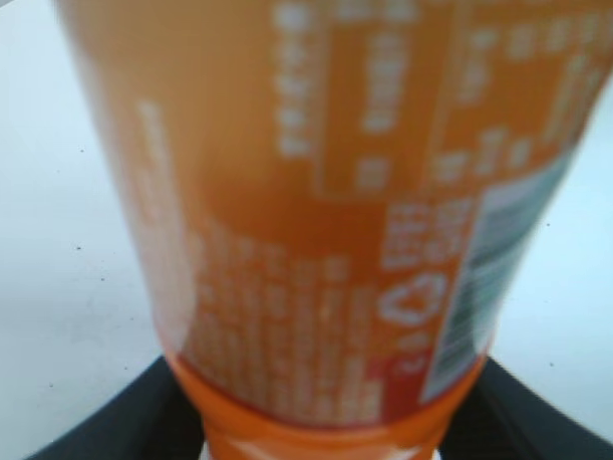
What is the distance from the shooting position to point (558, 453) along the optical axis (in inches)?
2.80

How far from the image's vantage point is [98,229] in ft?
0.778

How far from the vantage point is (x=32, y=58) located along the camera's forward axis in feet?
1.113

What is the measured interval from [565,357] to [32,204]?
249 millimetres

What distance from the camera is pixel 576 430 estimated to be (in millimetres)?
77

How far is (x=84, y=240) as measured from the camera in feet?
0.761

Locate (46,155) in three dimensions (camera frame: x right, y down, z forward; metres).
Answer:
(-0.142, -0.041, 0.272)

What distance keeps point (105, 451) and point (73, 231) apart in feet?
0.608

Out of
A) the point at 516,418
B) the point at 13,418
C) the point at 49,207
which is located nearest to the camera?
the point at 516,418

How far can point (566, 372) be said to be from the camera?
188mm

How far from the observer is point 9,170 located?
264mm

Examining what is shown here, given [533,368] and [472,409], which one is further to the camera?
[533,368]

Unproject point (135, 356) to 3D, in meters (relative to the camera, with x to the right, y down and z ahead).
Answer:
(-0.065, 0.048, 0.191)

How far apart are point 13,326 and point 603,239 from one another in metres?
0.261

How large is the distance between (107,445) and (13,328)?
6.04 inches

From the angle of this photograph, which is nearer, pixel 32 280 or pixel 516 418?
pixel 516 418

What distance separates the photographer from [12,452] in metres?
0.166

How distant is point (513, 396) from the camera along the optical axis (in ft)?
0.286

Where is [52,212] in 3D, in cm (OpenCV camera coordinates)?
(-12.4, -0.9, 24.3)

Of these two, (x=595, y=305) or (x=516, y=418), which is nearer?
(x=516, y=418)

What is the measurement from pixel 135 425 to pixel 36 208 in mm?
202

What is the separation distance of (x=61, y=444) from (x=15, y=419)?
123mm

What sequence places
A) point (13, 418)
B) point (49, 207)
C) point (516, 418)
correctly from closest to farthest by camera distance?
1. point (516, 418)
2. point (13, 418)
3. point (49, 207)
